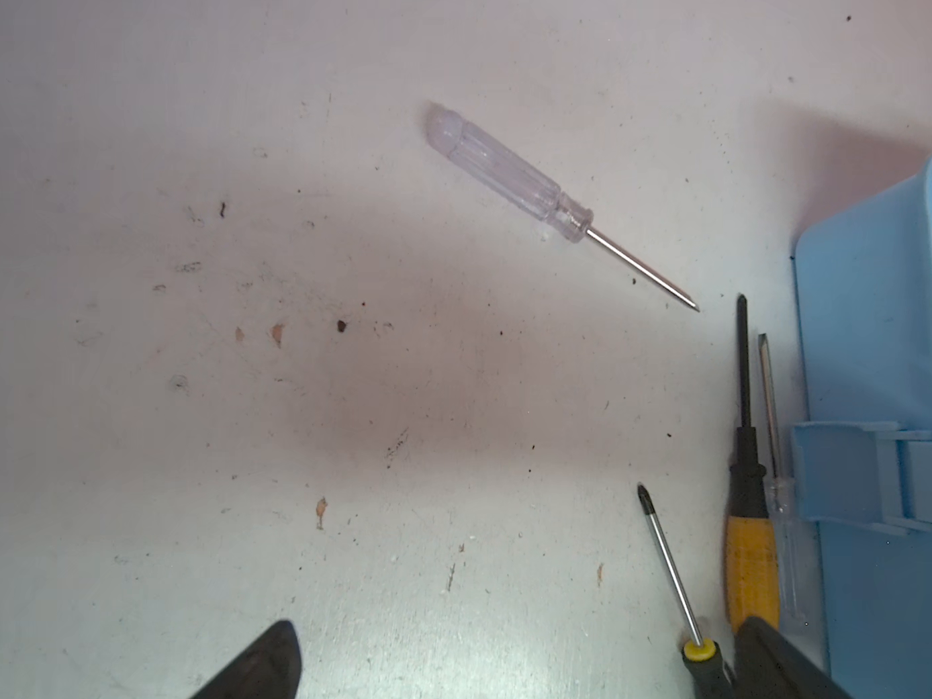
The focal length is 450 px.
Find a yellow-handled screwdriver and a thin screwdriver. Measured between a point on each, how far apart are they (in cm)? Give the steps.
Yellow-handled screwdriver: pixel (752, 589), depth ≈ 21.2 cm
Thin screwdriver: pixel (456, 136), depth ≈ 19.4 cm
Gap across the image ≈ 23.4 cm
Depth gap = 21.2 - 19.4 = 1.8 cm
Distance = √(gap across the image² + depth gap²) = √(23.4² + 1.8²) = 23.5 cm
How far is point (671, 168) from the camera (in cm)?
23.2
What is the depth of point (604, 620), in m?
0.205
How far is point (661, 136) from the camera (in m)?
0.231
